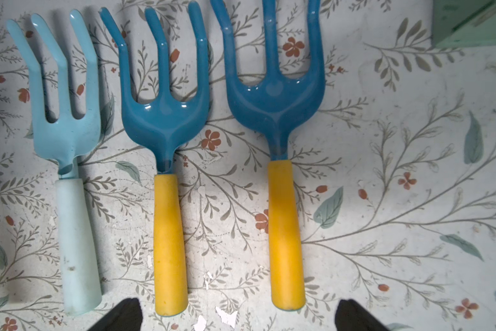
how far left or right do the fingers have to go to be in line with the hand fork located at (272, 107)

0.022m to the right

Estimate the vertical offset, in the gripper's own frame, from the end-effector axis to the hand fork located at (272, 107).

0.066m up

What's the lateral misalignment of the hand rake located at (161, 124) relative to the jaws?

0.065m to the left

I need the approach-axis distance from the fingertips to the hand fork located at (272, 107).

0.109m

What vertical jog, in the gripper frame, puts the fingertips in line with the hand rake located at (161, 124)?

0.054m up

